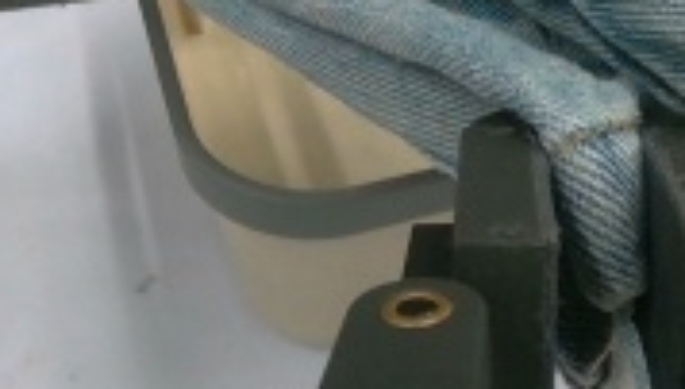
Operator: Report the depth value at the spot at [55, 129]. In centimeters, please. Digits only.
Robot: 34.9
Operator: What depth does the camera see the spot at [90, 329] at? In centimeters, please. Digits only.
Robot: 29.3
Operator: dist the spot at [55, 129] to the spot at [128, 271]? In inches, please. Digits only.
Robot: 3.0
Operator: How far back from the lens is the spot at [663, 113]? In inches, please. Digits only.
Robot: 4.2
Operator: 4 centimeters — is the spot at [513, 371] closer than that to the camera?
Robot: Nope
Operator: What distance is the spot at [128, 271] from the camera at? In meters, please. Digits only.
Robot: 0.307
